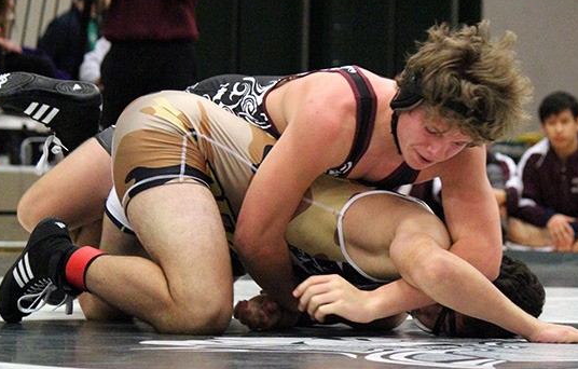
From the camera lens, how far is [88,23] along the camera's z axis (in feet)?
41.1

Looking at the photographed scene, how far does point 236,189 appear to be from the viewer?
4405 millimetres

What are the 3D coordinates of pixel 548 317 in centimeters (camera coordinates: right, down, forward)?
(60, 31, 501)

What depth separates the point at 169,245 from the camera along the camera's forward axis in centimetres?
414

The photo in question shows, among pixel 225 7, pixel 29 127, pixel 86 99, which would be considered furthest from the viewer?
pixel 225 7

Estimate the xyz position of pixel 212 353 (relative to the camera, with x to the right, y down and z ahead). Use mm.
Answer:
(-124, 276, 3513)

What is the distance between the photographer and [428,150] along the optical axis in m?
3.87

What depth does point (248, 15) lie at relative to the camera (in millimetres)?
14665

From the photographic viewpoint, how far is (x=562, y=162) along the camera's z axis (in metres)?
10.1

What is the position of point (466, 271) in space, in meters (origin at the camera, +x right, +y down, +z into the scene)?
(0.32, 0.16, 3.86)

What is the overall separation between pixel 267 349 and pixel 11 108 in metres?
1.66

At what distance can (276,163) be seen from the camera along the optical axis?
4.01 metres

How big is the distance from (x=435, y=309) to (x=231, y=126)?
0.57 m

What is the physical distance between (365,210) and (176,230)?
37 centimetres

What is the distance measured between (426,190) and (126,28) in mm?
2138

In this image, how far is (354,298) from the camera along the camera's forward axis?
3949mm

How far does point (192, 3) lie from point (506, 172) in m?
2.98

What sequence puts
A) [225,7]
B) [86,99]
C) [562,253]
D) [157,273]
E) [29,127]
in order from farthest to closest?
[225,7]
[29,127]
[562,253]
[86,99]
[157,273]

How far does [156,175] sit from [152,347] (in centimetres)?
68

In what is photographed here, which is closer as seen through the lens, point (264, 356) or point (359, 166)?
point (264, 356)

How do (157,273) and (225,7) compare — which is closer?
(157,273)

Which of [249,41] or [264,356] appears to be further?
[249,41]

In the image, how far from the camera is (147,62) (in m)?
7.95
